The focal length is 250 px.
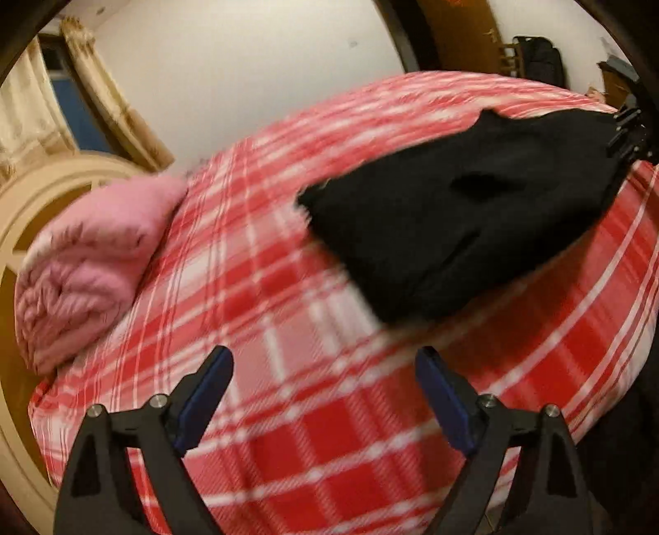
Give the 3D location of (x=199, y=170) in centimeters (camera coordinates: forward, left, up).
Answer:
(93.6, 53.3, 48.1)

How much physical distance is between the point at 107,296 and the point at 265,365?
302 mm

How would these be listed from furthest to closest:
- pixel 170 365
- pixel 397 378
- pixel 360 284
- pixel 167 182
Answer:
pixel 167 182 → pixel 170 365 → pixel 360 284 → pixel 397 378

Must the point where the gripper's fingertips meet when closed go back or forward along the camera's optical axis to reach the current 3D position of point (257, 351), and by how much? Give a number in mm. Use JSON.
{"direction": "forward", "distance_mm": 27}

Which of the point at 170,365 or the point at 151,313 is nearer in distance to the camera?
the point at 170,365

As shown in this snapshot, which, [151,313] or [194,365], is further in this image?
[151,313]

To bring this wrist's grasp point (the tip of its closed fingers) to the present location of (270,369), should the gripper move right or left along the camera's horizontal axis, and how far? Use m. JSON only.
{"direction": "left", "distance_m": 0.031}

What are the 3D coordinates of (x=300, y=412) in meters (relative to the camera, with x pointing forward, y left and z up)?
(0.120, 0.011, -0.069)

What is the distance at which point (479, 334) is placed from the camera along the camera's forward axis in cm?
11.0

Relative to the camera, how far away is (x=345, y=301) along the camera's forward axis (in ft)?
0.518

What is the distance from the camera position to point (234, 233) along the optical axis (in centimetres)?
29.2

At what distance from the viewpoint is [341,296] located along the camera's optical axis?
6.36 inches

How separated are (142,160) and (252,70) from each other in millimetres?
1134

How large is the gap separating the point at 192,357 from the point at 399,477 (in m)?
0.169

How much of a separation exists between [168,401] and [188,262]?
0.891 feet

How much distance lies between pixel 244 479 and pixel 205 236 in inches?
12.38

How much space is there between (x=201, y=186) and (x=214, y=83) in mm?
1516

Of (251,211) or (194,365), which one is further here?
(251,211)

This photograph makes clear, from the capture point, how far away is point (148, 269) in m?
0.356

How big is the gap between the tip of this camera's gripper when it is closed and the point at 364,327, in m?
0.027

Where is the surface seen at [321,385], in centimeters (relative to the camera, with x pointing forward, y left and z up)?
(12.6, 0.0, -5.5)

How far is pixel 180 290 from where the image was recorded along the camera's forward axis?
9.98 inches

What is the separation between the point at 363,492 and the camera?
80 mm

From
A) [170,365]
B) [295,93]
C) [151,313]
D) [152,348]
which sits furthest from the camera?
[295,93]

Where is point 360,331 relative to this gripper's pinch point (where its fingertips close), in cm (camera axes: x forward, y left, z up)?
(0.9, -2.2, 0.7)

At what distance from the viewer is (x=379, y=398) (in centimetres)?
10.9

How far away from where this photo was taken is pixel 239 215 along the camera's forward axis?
332 millimetres
